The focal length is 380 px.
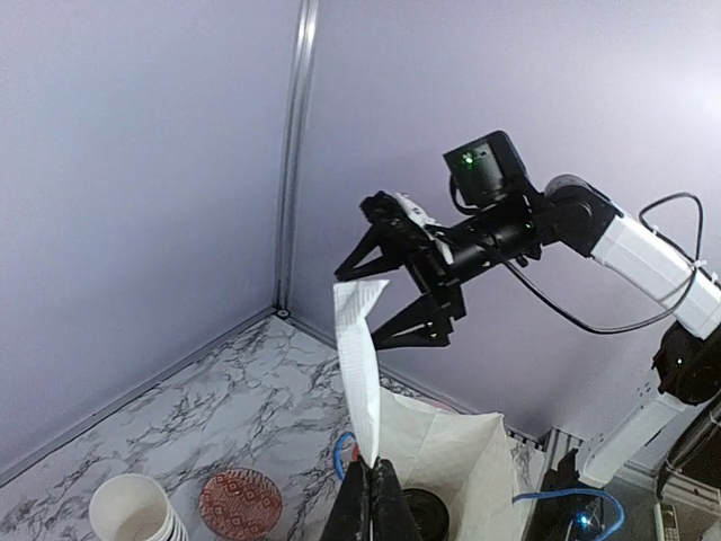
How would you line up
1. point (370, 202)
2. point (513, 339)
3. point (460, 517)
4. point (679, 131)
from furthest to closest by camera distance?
1. point (513, 339)
2. point (679, 131)
3. point (460, 517)
4. point (370, 202)

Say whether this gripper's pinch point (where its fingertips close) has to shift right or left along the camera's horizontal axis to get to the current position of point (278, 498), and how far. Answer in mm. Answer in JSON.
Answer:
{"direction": "left", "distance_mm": 126}

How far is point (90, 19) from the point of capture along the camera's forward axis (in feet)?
1.091

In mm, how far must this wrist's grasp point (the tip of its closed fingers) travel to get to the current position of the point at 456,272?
281

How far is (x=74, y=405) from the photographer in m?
0.522

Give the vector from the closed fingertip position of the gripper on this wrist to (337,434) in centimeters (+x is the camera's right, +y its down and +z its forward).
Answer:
(-5.5, 22.6, 54.9)

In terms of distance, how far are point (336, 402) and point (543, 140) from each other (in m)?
0.602

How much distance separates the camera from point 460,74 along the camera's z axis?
1.882 feet

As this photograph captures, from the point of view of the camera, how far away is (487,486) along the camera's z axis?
35.3cm

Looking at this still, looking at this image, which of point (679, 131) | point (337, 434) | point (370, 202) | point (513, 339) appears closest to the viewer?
point (370, 202)

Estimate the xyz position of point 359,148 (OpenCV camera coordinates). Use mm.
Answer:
(-16, -257, 724)

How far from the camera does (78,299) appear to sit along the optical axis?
48.7 cm

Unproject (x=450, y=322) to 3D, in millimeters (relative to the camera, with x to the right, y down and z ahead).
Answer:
(74, 40, 335)

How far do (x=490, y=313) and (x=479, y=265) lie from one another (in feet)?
1.242

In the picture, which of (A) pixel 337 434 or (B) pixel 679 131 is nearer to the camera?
(B) pixel 679 131

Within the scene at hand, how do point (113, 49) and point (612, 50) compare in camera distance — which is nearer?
point (113, 49)

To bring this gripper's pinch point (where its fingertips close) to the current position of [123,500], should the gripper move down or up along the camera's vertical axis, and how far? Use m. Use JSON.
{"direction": "down", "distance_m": 0.184}

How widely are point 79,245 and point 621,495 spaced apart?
1.061m

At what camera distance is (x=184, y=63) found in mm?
495

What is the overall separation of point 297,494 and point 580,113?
74.6cm

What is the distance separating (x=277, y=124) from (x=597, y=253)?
654 mm

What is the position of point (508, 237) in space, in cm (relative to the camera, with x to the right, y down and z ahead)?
(13.9, -4.0, 35.6)

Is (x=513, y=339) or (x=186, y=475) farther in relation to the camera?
(x=513, y=339)

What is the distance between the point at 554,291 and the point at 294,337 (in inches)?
22.19

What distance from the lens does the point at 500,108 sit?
1.846ft

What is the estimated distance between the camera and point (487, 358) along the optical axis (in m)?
0.739

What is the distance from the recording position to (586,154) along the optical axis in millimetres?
517
